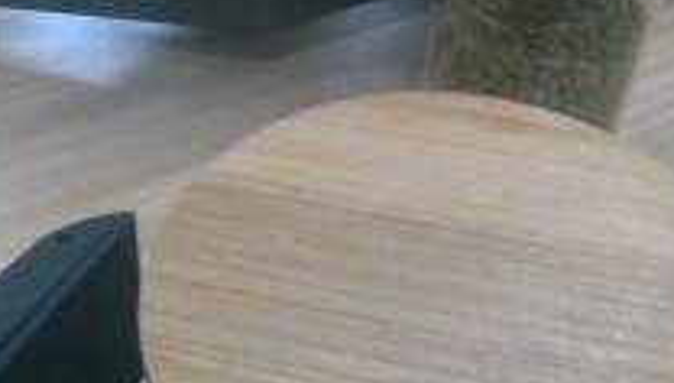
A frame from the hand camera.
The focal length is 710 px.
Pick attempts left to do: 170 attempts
### Depth estimate for the round wooden lid @ 468,342, please. No need to be exact. Reply in plain English.
The estimated depth of the round wooden lid @ 468,342 from the camera is 7 centimeters.

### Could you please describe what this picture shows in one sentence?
A blurry close-up shows a round, light wooden piece with a dark gripper finger at the lower left, a clear container of small green bits behind it, and a dark object at the top, all on a wood-grained surface.

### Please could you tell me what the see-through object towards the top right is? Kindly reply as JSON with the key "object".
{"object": "clear container"}

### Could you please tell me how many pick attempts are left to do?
170 attempts

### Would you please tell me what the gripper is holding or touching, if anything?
Nothing clearly held; contact is unclear

